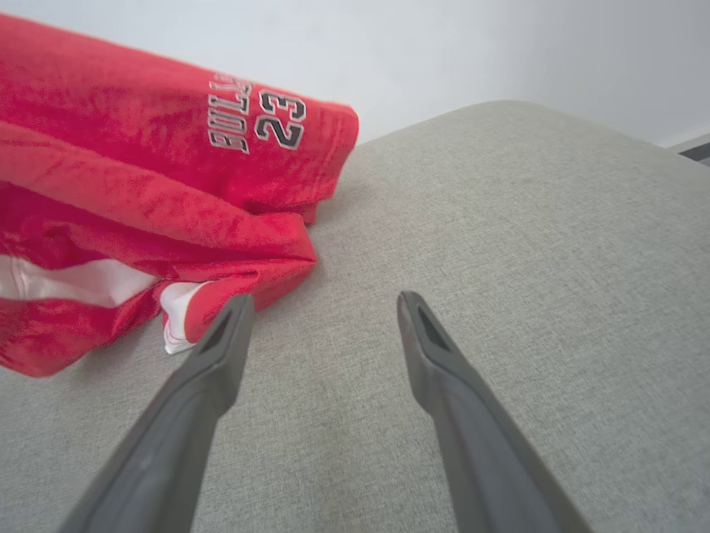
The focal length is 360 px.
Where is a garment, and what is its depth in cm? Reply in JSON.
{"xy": [87, 192], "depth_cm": 17.6}
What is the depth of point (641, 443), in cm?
14.2
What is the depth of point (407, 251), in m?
0.253
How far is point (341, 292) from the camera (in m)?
0.242
